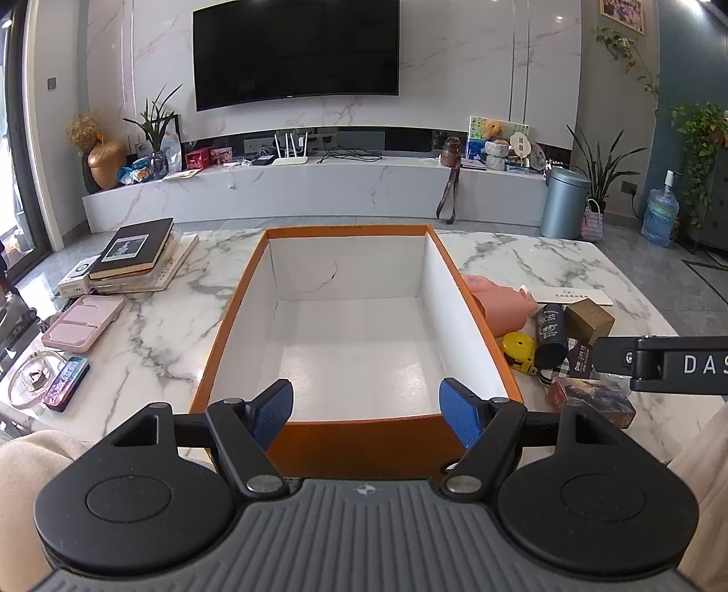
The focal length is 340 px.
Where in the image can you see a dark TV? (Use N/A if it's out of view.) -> (x=296, y=50)
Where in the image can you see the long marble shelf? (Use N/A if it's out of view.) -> (x=319, y=187)
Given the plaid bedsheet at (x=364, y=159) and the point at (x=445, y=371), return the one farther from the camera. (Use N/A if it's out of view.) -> N/A
